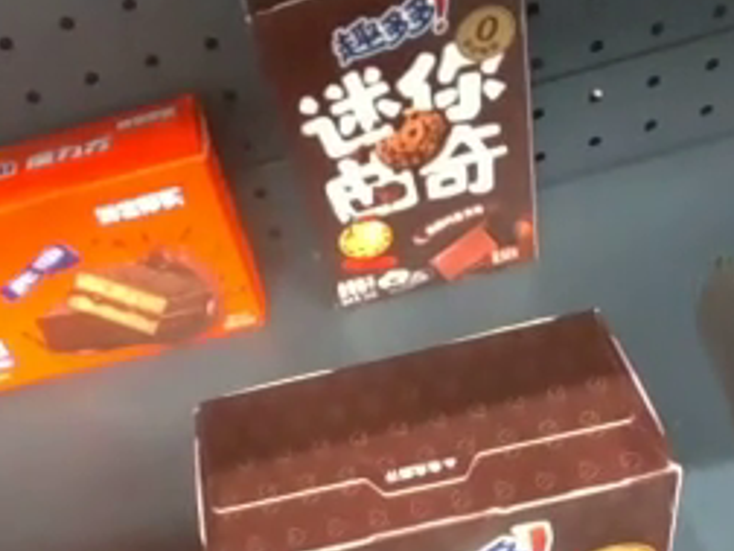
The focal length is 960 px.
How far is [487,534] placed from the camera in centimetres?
18.2

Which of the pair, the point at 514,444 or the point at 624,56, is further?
the point at 624,56

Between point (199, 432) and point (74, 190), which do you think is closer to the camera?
point (199, 432)

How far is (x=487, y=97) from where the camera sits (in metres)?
0.36

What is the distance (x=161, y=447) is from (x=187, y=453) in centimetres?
1.3

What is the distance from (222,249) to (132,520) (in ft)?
0.37

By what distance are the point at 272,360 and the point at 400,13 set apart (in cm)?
15.7

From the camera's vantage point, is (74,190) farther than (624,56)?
No

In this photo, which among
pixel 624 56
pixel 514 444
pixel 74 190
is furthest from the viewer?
pixel 624 56

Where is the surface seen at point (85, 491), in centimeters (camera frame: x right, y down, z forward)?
(-11.3, 8.8, 37.7)

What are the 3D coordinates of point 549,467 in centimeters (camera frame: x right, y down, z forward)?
(3.4, 3.6, 18.2)

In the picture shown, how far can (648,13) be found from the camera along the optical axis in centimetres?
40.7

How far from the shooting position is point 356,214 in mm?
390

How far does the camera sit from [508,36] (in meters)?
0.35

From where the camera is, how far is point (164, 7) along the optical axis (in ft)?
1.20

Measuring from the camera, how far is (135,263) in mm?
386

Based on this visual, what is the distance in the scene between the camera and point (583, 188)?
17.78 inches

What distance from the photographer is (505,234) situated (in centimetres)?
41.2

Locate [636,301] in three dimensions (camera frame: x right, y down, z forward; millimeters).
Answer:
(108, 11, 403)

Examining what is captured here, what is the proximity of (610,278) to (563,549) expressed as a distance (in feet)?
0.78

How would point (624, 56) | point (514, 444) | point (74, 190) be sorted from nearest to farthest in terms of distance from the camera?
point (514, 444) → point (74, 190) → point (624, 56)

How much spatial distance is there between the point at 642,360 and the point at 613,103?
117 millimetres

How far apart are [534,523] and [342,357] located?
22.9cm
